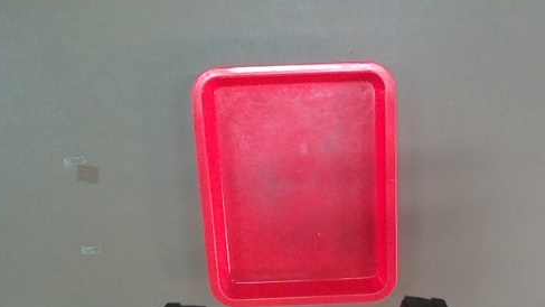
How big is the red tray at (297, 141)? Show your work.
Actual span ≈ 33.1 cm
Edge pixels: (292, 65), (300, 303)
Apparent span = √((300 - 292)² + (303 - 65)²) = 238 px
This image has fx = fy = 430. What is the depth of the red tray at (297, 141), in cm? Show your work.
Distance = focal length × actual span / apparent span = 430 × 33.1 / 238 = 59.8 cm
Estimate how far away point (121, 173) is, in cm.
60.8
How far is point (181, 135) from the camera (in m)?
0.599
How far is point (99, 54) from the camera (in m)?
0.577
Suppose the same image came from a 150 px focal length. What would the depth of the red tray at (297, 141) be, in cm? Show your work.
Distance = focal length × actual span / apparent span = 150 × 33.1 / 238 = 20.9 cm
